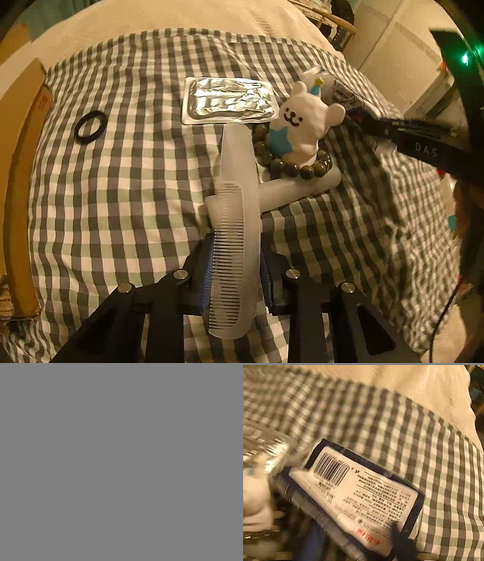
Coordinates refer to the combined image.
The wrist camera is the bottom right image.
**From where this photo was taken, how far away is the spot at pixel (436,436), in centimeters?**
21.0

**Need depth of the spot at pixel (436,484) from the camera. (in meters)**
0.175

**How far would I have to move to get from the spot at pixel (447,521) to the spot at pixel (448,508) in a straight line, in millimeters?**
14

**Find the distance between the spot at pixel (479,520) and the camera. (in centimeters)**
15.7

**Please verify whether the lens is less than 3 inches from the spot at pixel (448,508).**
No.

